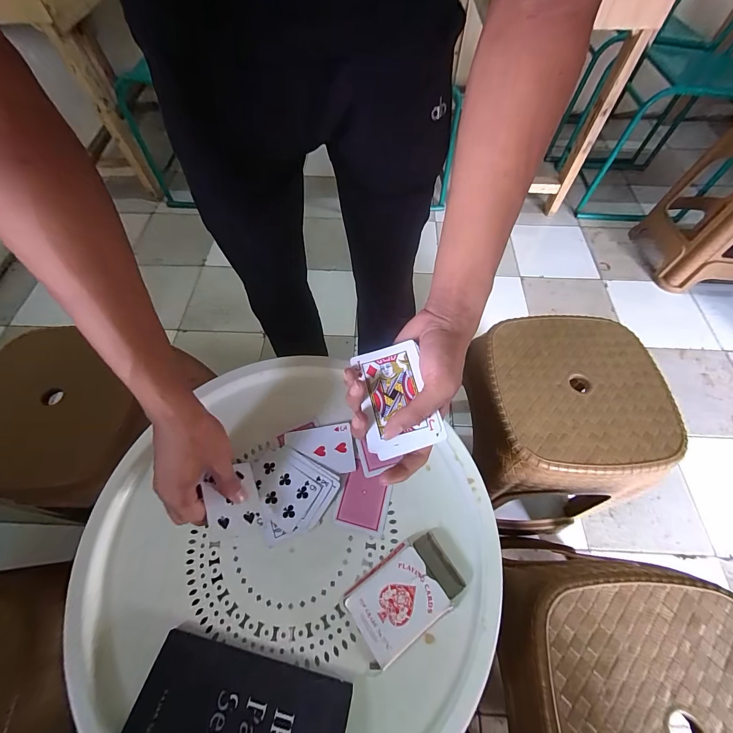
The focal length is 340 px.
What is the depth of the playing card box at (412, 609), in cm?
35.1
